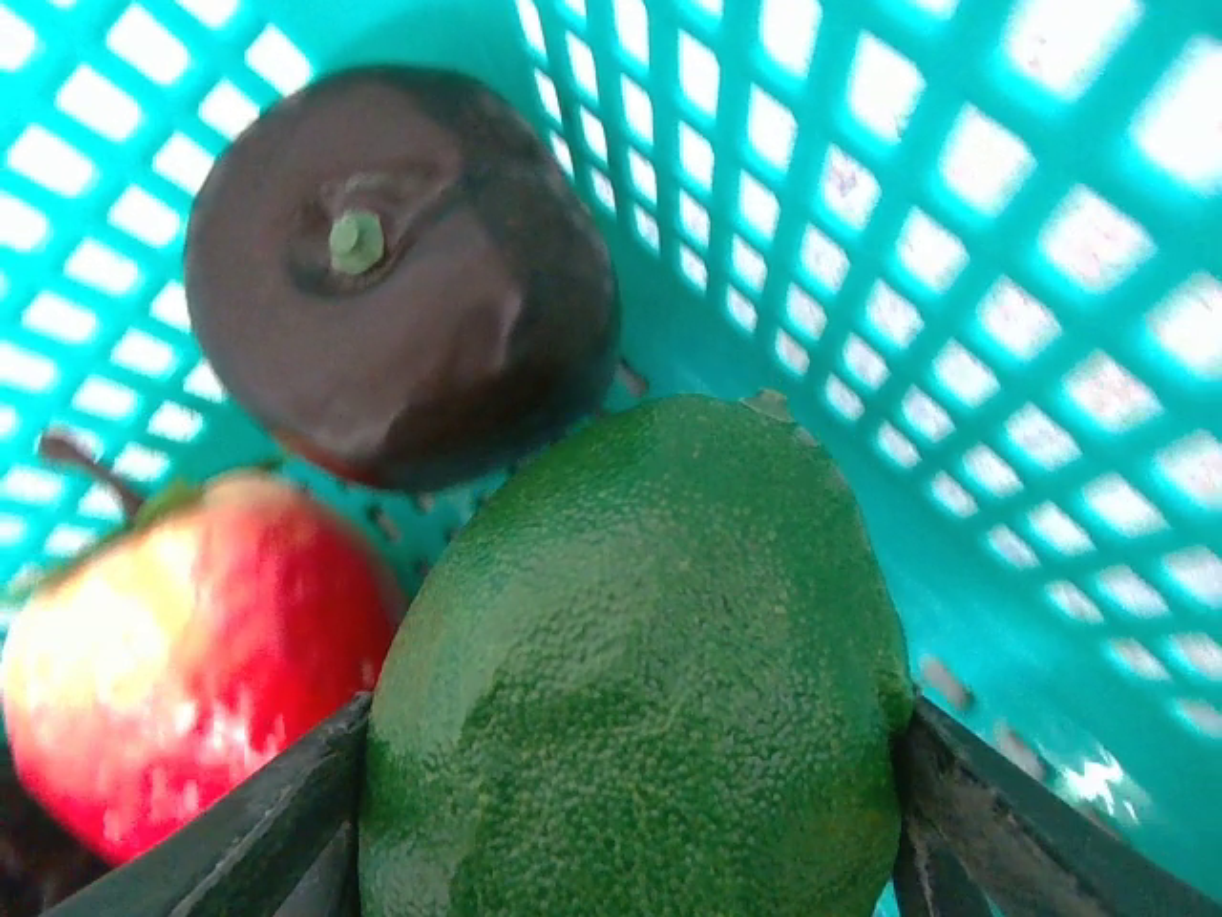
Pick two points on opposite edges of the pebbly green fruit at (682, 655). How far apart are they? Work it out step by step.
True span: about 5.9 cm
Opposite edges: (390, 655), (907, 655)
Span in the image = 907 - 390 = 517 px
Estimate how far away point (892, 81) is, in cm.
6.9
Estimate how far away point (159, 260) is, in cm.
11.3
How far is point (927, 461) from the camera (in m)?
0.109
